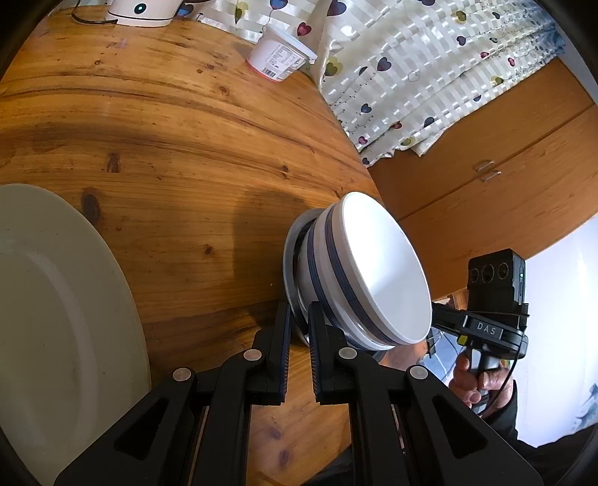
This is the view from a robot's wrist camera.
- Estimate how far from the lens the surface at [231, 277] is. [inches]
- 5.9 in.
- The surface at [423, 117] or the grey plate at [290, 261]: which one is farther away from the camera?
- The surface at [423, 117].
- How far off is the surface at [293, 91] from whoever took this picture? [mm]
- 389 mm.
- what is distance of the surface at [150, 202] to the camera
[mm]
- 127 mm.
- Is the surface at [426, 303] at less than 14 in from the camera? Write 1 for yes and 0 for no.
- 1
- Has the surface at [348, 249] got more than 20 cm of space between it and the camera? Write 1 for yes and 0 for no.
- 0
